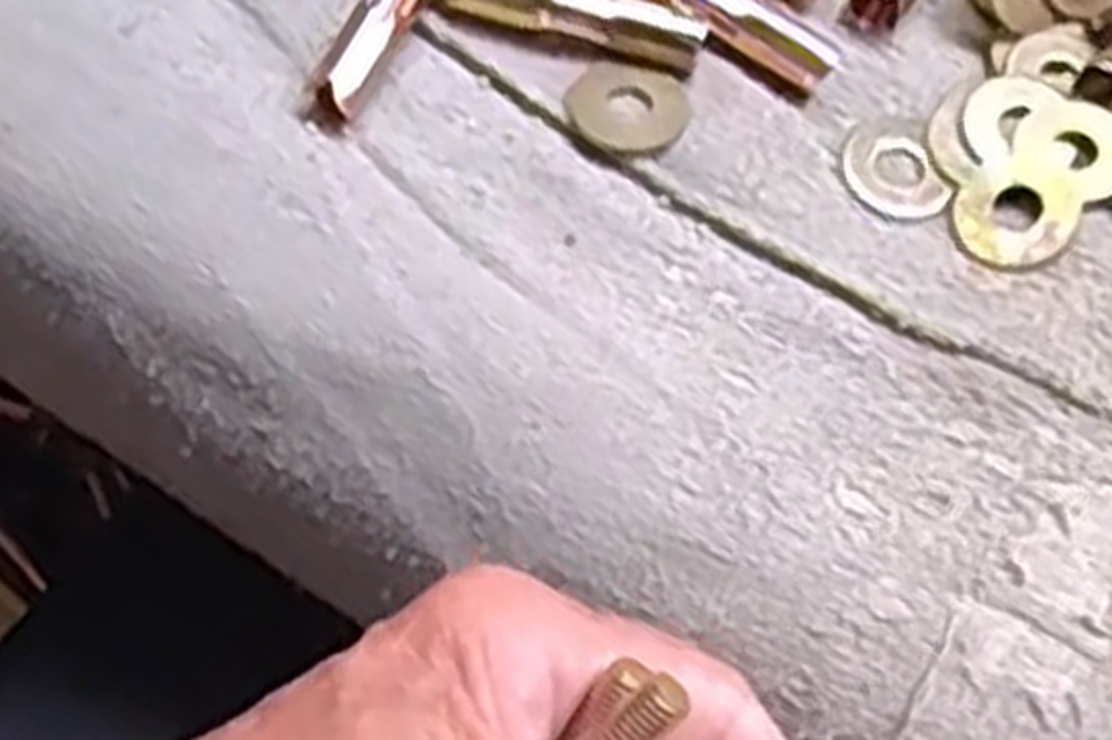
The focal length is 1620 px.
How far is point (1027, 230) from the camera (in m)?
0.288
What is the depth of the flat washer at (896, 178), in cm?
29.5
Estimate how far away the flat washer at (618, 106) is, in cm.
29.3
